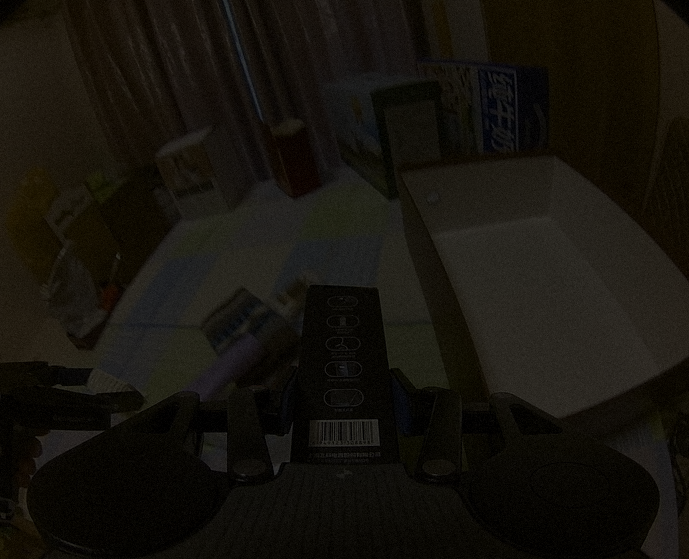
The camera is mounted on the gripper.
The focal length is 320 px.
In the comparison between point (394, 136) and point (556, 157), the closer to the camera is point (556, 157).
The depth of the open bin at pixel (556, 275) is 34.5 cm.
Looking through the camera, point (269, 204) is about 64.9 cm away.
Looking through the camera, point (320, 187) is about 64.7 cm away.
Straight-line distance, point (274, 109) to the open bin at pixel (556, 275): 140.2 cm.
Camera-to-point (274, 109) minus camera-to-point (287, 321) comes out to 91.1 cm.
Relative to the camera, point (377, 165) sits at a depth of 52.3 cm.
